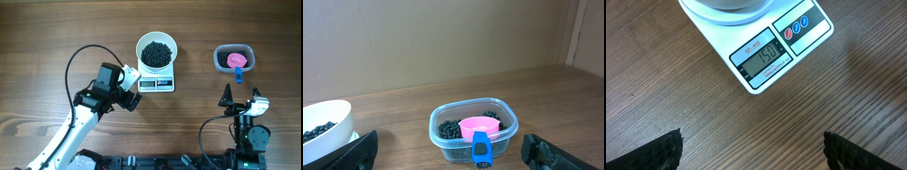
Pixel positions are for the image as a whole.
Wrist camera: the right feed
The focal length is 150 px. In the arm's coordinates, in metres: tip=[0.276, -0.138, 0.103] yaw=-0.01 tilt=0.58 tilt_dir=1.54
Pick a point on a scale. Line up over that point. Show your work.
Scale: pixel (803, 28)
Spot straight below the gripper: (755, 120)
Gap right in the picture ≈ 0.064 m
Gap up in the picture ≈ 0.125 m
Picture right, in the arm's axes = (cos(yaw), sin(yaw)) = (cos(-0.01), sin(-0.01)) = (1.000, -0.010)
Picture up, in the arm's axes = (-sin(yaw), cos(yaw)) = (0.010, 1.000)
Move = gap right · picture right + gap up · picture up = 0.064 · (1.000, -0.010) + 0.125 · (0.010, 1.000) = (0.065, 0.124) m
Goal = tip + move = (0.276, -0.138) + (0.065, 0.124) = (0.341, -0.014) m
Distance to move = √(0.065² + 0.124²) = 0.140 m
Lined up to begin with (within 0.02 m)? 0.140 ≥ 0.02, so no
